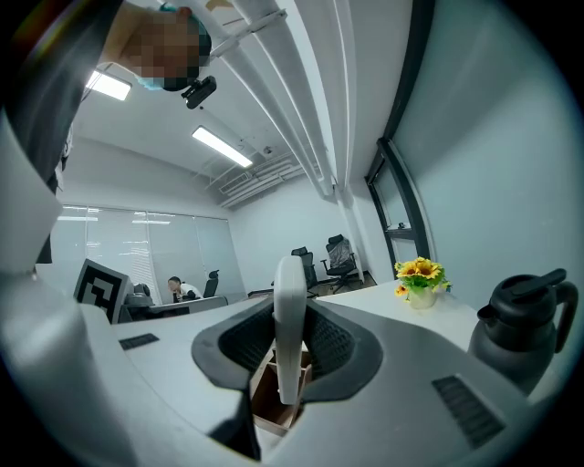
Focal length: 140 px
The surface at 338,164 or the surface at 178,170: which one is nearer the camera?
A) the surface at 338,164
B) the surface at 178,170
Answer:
A)
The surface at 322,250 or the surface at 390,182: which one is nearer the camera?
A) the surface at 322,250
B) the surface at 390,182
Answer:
B)
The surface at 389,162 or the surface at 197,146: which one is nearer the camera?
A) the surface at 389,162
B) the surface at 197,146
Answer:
A)
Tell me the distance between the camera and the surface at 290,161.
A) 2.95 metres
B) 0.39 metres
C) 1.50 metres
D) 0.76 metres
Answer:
A)
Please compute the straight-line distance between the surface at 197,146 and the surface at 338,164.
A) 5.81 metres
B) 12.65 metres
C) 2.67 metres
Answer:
C)
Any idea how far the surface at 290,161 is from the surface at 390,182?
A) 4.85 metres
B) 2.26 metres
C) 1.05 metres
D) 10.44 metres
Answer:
B)
